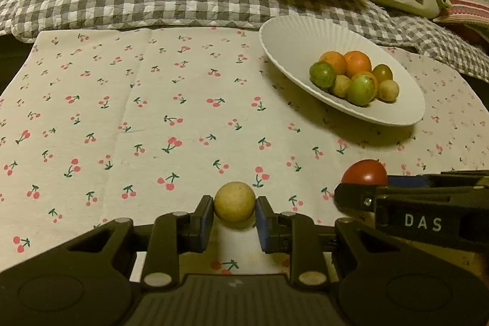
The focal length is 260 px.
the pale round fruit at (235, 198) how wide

2.4 centimetres.

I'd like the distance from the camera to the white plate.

31.3 centimetres.

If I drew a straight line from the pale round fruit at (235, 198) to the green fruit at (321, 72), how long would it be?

17.2 centimetres.

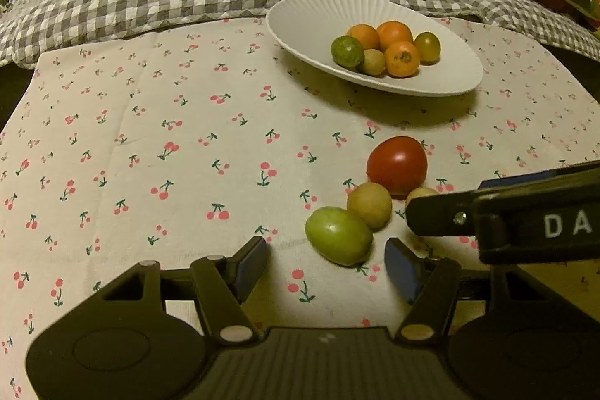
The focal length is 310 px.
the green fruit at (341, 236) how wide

3.6 centimetres.

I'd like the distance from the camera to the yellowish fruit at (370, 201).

16.9 centimetres.

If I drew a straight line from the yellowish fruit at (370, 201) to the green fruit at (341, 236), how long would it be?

3.0 centimetres.

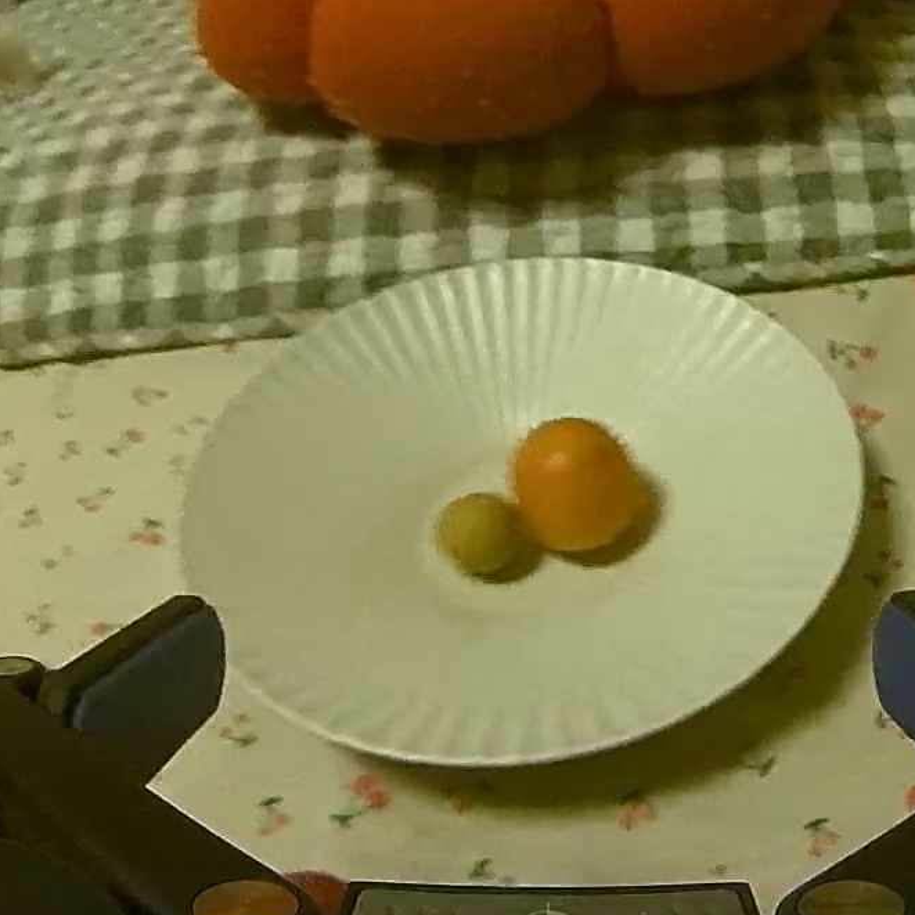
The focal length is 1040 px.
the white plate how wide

20.9 centimetres.

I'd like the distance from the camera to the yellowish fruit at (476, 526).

32.3 centimetres.

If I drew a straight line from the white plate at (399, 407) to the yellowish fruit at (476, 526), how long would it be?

7.1 centimetres.

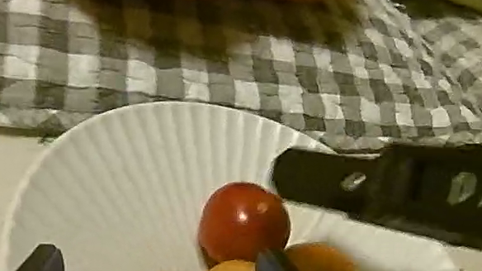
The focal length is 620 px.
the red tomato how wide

3.6 centimetres.

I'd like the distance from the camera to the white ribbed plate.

24.7 centimetres.

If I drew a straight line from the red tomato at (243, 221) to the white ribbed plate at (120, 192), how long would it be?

5.1 centimetres.

